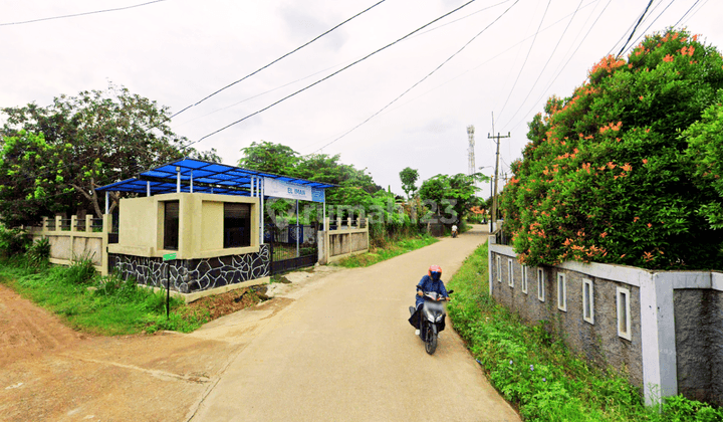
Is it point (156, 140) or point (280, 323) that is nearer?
point (280, 323)

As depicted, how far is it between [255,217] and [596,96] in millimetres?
8737

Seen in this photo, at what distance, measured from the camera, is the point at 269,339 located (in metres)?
5.83

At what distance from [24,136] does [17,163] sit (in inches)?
52.7

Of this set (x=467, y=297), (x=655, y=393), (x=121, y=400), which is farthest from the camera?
(x=467, y=297)

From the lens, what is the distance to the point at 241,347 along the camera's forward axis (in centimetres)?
552

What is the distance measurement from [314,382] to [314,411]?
68 centimetres

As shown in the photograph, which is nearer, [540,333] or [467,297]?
[540,333]

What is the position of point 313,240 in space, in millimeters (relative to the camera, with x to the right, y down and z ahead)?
(-2304, 1431, 14352)

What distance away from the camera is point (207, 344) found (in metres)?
5.75

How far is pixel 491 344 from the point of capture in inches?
196

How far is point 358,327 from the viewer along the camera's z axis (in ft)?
21.2

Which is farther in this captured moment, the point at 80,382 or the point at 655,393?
the point at 80,382

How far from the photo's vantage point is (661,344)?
307 cm

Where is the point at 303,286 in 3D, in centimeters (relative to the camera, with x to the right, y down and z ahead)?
(-202, 265, 1038)

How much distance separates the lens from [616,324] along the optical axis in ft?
11.9

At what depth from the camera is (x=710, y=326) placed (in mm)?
3148

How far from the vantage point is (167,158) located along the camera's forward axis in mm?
18516

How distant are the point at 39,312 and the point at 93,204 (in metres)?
10.8

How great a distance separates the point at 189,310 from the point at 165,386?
3306 mm

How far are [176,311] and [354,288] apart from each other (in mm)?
5165

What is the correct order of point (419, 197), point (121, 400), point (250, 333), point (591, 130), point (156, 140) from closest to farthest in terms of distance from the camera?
point (121, 400), point (591, 130), point (250, 333), point (156, 140), point (419, 197)

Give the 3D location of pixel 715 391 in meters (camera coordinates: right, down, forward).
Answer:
(3.74, 1.90, 3.14)
